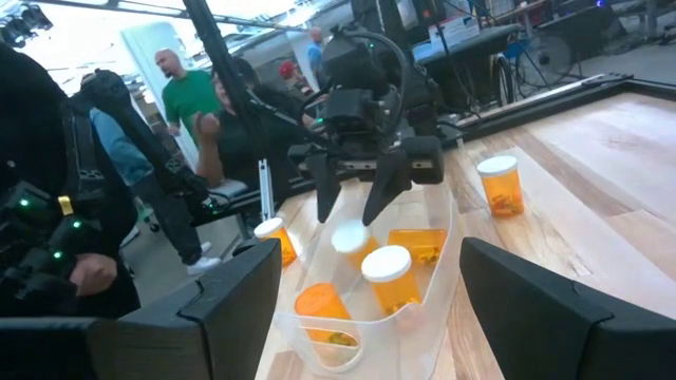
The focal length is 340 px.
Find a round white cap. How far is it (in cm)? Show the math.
Pixel: (268, 227)
Edges: (256, 235), (281, 218)
Apparent size = √((281 - 256)² + (235 - 218)²) = 30 px
True size ≈ 4.5 cm
Depth = focal length · true size / apparent size = 340 · 4.5 / 30 = 51.0 cm
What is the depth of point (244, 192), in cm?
89.8
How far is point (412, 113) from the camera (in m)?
0.70
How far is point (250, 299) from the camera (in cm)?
7.9
